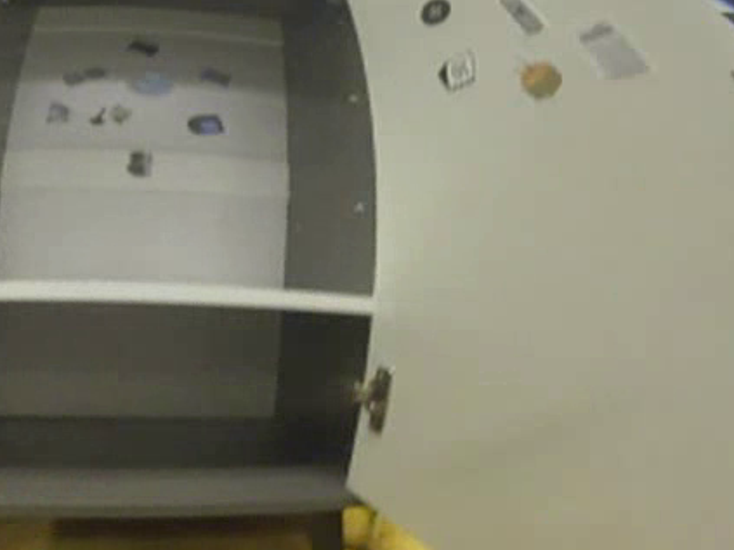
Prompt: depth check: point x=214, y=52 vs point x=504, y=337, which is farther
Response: That would be point x=214, y=52.

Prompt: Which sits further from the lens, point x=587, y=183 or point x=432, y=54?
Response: Point x=432, y=54 lies farther out.

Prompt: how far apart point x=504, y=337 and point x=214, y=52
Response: Just about 71.5 centimeters.

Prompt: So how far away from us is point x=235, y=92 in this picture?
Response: Around 85.6 centimeters.

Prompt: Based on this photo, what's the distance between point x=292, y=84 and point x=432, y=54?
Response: approx 42.1 centimeters

